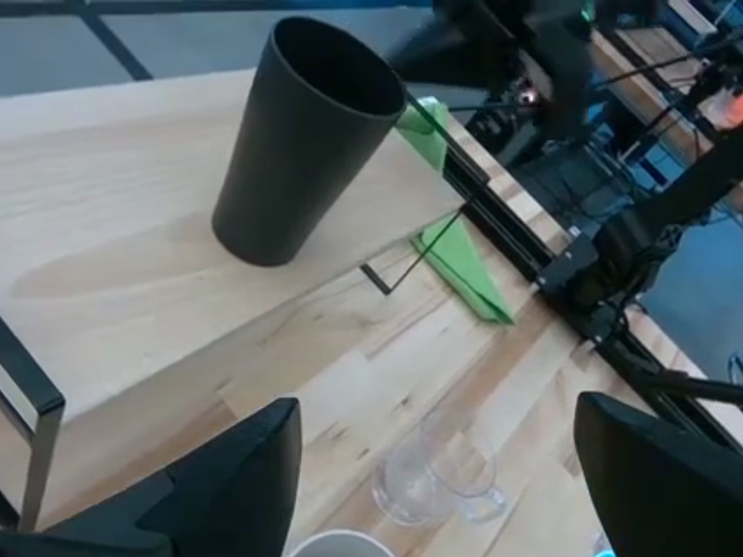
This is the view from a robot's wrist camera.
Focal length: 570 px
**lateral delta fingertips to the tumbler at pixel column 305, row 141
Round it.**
5 cm to the left.

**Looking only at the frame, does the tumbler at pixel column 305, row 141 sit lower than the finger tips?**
No.

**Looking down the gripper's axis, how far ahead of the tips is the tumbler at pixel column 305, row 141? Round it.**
Approx. 20 cm.

